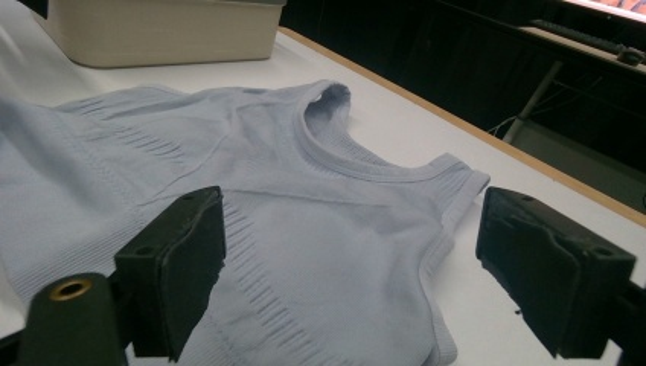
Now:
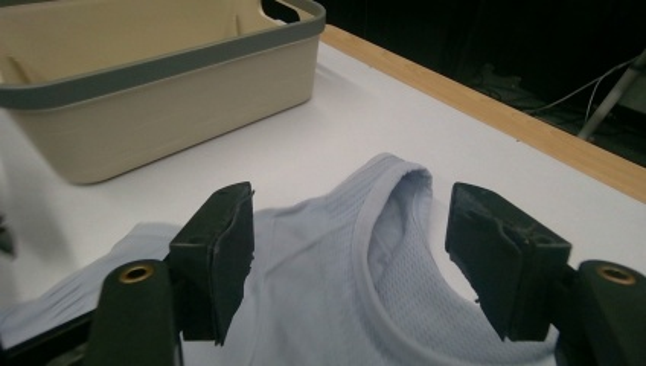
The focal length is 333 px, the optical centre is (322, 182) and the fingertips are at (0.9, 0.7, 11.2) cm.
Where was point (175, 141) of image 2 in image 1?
[168, 54]
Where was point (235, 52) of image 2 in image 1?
out of view
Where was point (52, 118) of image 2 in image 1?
out of view
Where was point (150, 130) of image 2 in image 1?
[152, 36]
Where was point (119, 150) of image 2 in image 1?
[127, 44]
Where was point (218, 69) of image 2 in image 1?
[209, 5]
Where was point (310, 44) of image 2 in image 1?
[273, 12]
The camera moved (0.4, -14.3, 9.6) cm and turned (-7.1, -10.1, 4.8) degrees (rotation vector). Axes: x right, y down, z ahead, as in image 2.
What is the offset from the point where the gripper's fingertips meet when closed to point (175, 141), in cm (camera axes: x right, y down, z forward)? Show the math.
In image 1: (168, 54)
Lens distortion: small
Corrected for the turn = (168, 54) rotated by (7.1, 10.1, -4.8) degrees = (217, 26)
Parallax in y = 26 - 141 = -115 px
Pixels from centre = 26 - 182 = -156 px
Depth = (focal length * move down - pixels from centre * move ahead) / parallax = (333 * (-14.3) - (-156) * 9.6) / (-115) = (-4761.9 - (-1497.6)) / (-115) = -3264.3 / (-115) = 28.4 cm
Right of the camera = (x - centre x) * depth / focal length = (175 - 322) * 28.4 / 333 = -12.5 cm
Down from the camera = (y - centre y) * depth / focal length = (141 - 182) * 28.4 / 333 = -3.5 cm
From the fingertips = (right, down, depth) - fingertips = (-12.5, -3.5, 28.4) - (0.9, 0.7, 11.2) = (-13.4, -4.2, 17.2) cm
Between the fingers? no
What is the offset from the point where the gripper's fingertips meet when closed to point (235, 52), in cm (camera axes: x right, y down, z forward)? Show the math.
In image 1: out of view, so can't triangulate
Depth: about 25.9 cm
Right of the camera = (x - centre x) * depth / focal length = (235 - 322) * 25.9 / 333 = -6.8 cm
Down from the camera = (y - centre y) * depth / focal length = (52 - 182) * 25.9 / 333 = -10.1 cm
From the fingertips = (right, down, depth) - fingertips = (-6.8, -10.1, 25.9) - (0.9, 0.7, 11.2) = (-7.7, -10.8, 14.7) cm
Between the fingers? no
